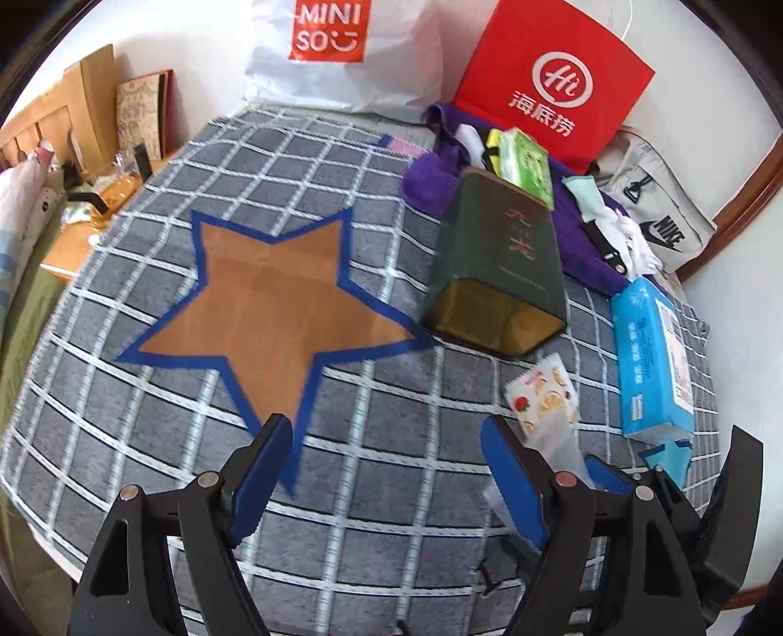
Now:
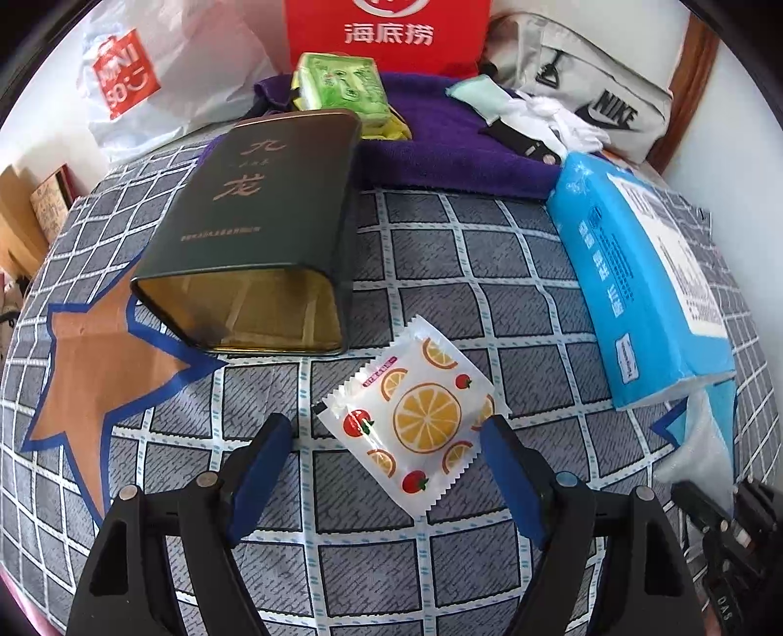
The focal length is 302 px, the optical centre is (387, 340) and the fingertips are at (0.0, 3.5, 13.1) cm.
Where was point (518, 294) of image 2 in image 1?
[591, 354]
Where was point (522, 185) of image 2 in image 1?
[604, 285]
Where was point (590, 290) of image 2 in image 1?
[623, 363]
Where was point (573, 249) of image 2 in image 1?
[619, 335]
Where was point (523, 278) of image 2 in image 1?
[593, 345]
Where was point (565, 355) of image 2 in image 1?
[606, 397]
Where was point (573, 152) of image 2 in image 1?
[641, 277]
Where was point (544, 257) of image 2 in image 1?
[604, 336]
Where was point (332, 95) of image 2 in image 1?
[529, 178]
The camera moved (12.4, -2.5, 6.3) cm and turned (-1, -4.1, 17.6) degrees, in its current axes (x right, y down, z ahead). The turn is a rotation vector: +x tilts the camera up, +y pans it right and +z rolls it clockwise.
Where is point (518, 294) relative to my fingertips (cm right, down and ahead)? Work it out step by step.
Match in image 1: (591, 354)
Lens distortion: too large to triangulate
Depth ~ 15.1 cm
Right of the camera ~ 7.1 cm
Down from the camera ~ -2.5 cm
Offset = (right, down, depth) - fingertips = (7.1, -2.5, 15.1) - (0.0, 3.5, 13.1) = (7.1, -6.0, 2.0) cm
Between the fingers? no
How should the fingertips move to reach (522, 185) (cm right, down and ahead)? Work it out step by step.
Match in image 1: (604, 285)
Lens distortion: too large to triangulate
Depth ~ 17.2 cm
Right of the camera ~ 9.3 cm
Down from the camera ~ -10.6 cm
Offset = (right, down, depth) - fingertips = (9.3, -10.6, 17.2) - (0.0, 3.5, 13.1) = (9.3, -14.1, 4.1) cm
Between the fingers? no
